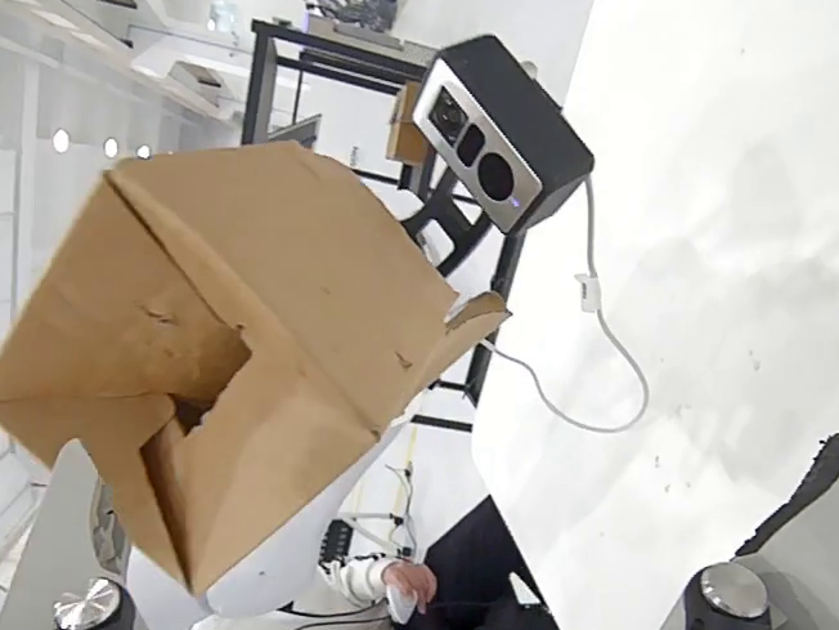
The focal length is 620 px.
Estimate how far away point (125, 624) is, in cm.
8.7
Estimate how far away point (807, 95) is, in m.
0.304
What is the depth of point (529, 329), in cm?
64.6
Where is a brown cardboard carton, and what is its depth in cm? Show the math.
Position in the image: (232, 321)
Edges: (80, 213), (358, 457)
Size in pixels = √((358 - 80)² + (457 - 213)²) = 370 px
Real size ≈ 7.7 cm
Depth = focal length × real size / size in pixels = 620 × 7.7 / 370 = 12.9 cm
